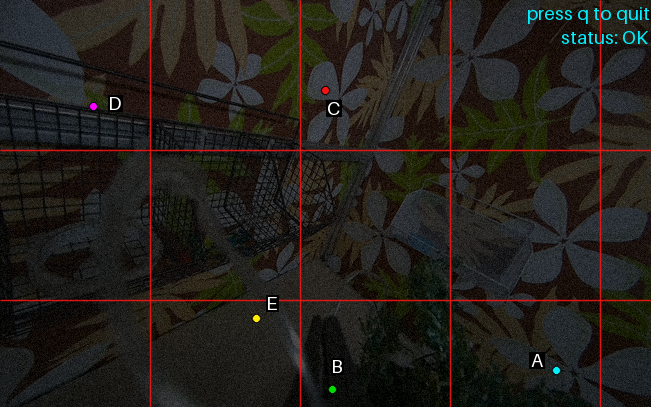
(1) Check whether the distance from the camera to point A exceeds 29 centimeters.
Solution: Yes
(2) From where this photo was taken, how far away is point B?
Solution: 6.1 centimeters
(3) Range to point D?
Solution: 23.4 centimeters
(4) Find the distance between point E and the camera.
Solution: 54.6 centimeters
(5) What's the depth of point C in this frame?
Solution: 47.7 centimeters
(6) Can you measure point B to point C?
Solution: 49.3 centimeters
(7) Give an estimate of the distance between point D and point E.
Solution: 47.8 centimeters
